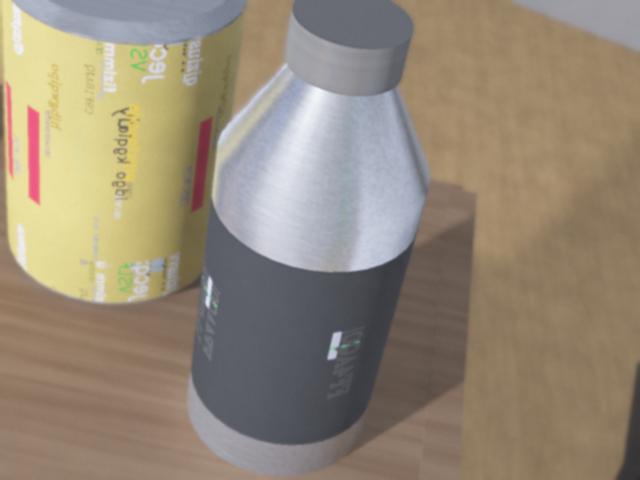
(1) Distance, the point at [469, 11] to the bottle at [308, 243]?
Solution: The bottle at [308, 243] lies at a distance from the point at [469, 11] of about 299.0 cm.
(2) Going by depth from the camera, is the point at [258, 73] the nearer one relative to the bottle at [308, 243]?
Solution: No.
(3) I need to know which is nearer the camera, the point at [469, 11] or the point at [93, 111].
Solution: Between the point at [469, 11] and the point at [93, 111], the one more in the foreground is the point at [93, 111].
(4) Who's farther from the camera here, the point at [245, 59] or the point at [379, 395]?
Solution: Comparing how far the point at [245, 59] and the point at [379, 395] are from the camera, the farther is the point at [245, 59].
